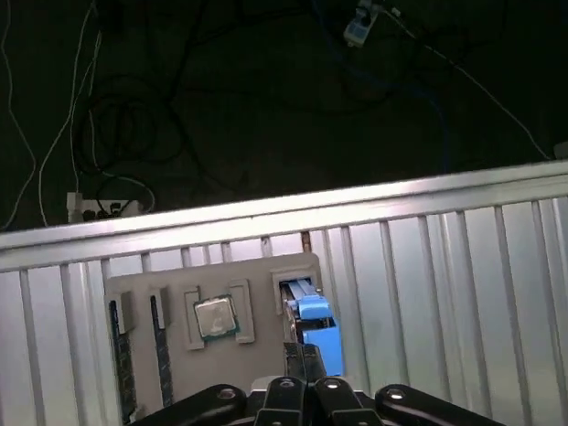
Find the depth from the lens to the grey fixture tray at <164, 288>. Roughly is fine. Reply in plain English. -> Depth: 33 centimetres.
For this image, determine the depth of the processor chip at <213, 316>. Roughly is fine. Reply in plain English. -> It's about 33 centimetres away.
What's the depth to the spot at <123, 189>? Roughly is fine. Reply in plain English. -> Its depth is about 119 centimetres.
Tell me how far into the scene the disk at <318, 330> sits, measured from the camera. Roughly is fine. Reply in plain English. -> Roughly 20 centimetres from the viewpoint.
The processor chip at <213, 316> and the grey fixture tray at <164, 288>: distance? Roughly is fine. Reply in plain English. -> ~5 centimetres
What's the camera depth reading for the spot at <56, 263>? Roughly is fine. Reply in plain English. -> The spot at <56, 263> sits about 35 centimetres away.
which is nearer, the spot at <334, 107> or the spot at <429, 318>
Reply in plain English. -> Should be the spot at <429, 318>.
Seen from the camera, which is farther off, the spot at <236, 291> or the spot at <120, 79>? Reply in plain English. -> The spot at <120, 79> is deeper.
